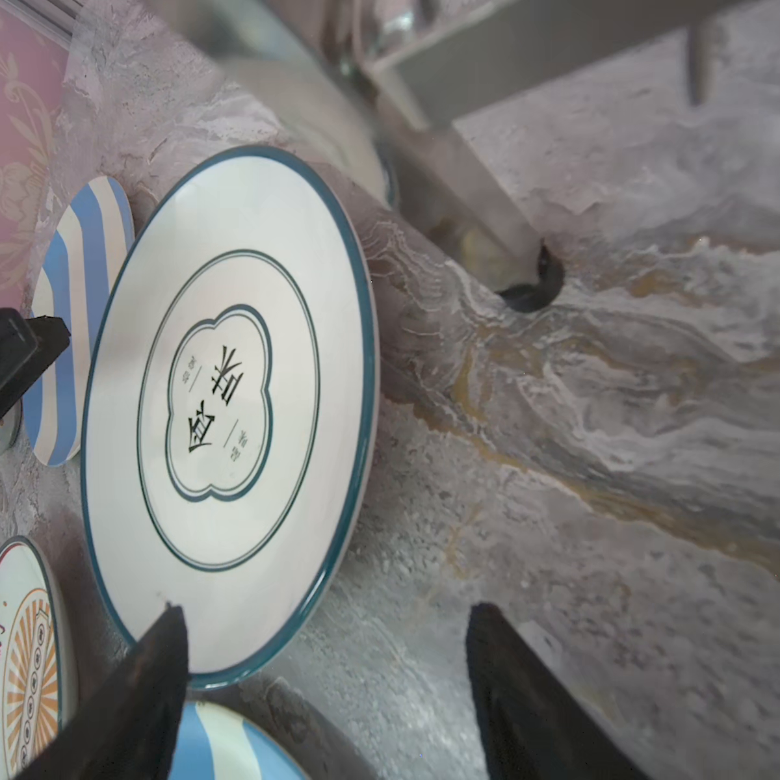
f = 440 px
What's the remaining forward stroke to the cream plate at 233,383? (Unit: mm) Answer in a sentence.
In the gripper's forward direction, the gap from the tips to the cream plate at 233,383 measures 113mm.
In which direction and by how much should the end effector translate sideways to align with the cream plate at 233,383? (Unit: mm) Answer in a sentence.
With respect to the gripper tips, the lateral displacement of the cream plate at 233,383 is 39mm to the left.
